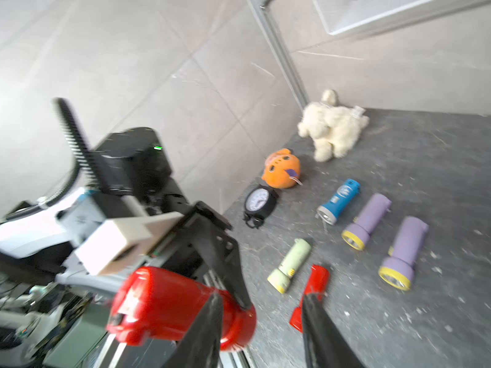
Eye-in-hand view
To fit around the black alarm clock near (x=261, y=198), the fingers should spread 5.5 inches.
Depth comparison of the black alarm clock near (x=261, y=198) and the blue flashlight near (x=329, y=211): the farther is the black alarm clock.
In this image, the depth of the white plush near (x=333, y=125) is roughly 23.1 inches.
